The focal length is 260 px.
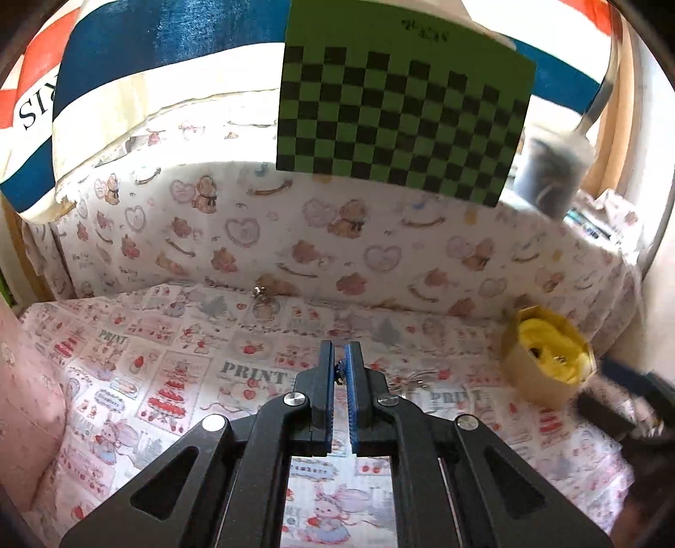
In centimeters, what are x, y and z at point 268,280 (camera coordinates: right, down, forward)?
(-6.9, -0.1, 25.9)

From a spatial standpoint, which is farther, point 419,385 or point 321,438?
point 419,385

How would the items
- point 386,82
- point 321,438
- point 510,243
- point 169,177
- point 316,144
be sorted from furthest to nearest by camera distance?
1. point 510,243
2. point 169,177
3. point 316,144
4. point 386,82
5. point 321,438

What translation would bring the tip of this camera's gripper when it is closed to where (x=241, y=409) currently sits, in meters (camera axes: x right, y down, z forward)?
(-0.070, 0.060, 0.036)

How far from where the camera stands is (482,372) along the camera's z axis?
21.8 centimetres

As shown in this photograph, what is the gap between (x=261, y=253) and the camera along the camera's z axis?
0.784 feet

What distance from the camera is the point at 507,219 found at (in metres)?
0.200

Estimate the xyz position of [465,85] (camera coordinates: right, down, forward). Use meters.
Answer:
(0.084, -0.128, 0.117)

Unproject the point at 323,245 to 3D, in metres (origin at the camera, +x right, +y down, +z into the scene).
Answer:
(-0.011, -0.032, 0.232)

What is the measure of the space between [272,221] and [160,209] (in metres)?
0.123

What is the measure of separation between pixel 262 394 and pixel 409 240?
0.179 m

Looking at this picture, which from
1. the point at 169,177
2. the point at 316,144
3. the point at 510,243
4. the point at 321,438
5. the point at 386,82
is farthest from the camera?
the point at 510,243

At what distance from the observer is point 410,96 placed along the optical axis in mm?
129

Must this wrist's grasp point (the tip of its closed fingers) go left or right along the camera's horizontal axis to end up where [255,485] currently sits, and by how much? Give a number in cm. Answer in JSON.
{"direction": "left", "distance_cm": 1.9}

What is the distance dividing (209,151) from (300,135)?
0.375 feet

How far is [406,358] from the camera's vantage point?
0.226 meters

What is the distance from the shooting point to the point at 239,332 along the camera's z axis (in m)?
0.224

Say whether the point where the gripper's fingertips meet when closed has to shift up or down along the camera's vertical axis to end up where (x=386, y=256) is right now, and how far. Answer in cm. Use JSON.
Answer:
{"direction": "up", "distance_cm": 5.8}

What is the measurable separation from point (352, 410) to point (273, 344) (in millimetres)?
155

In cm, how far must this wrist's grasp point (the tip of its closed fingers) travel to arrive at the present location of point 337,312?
13.2

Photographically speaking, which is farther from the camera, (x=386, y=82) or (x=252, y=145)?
(x=252, y=145)

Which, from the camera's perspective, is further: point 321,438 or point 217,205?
point 217,205

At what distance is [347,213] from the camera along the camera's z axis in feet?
0.691

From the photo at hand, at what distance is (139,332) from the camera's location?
0.206 m

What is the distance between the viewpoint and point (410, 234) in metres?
0.221

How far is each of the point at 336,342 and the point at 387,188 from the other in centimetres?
14.1

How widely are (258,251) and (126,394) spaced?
185 mm
